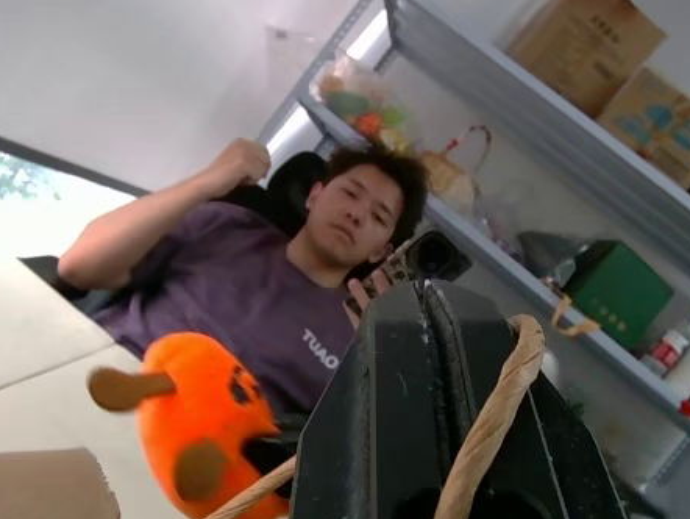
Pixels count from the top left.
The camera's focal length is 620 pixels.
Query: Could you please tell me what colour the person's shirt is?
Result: The shirt is purple.
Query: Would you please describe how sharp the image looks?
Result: Slightly soft and grainy
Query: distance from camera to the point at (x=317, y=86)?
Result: roughly 1.613m
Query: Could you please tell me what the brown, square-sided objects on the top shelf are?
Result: Cardboard boxes
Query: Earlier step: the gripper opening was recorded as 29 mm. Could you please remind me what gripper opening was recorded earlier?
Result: The gripper opening was recorded as 29 mm.
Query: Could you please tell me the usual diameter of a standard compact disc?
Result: A standard compact disc is 120 mm in diameter.
